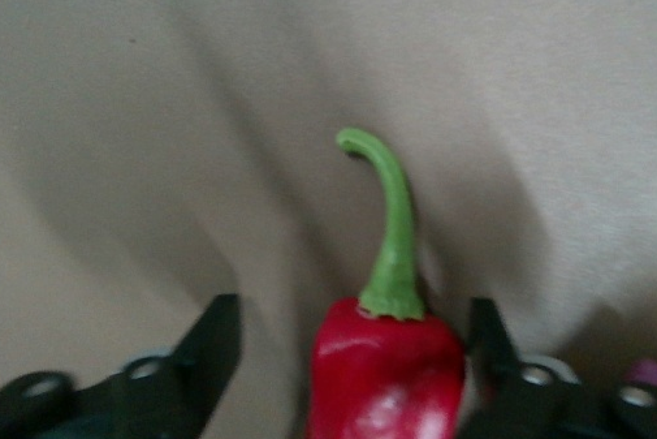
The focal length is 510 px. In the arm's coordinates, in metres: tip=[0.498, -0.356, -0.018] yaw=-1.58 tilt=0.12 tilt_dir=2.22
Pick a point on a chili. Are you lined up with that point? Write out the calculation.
Chili: at (384, 382)
Where the gripper would land: (353, 337)
Error right in the image ~ 0.014 m
Error up in the image ~ 0.011 m (as if seen from straight overhead; perspective puts the point's pixel below the landing spot)
Image right, in the arm's axes = (cos(yaw), sin(yaw)) = (cos(-1.58), sin(-1.58)) = (-0.009, -1.000)
Image up, in the arm's axes = (-sin(yaw), cos(yaw)) = (1.000, -0.009)
Move = error right * image right + error up * image up = 0.014 * (-0.009, -1.000) + 0.011 * (1.000, -0.009) = (0.011, -0.014) m
Target = tip + move = (0.498, -0.356) + (0.011, -0.014) = (0.509, -0.370) m
Distance to move = sqrt(0.011**2 + (-0.014)**2) = 0.018 m
Lined up (within 0.02 m)? 0.018 < 0.02, so yes
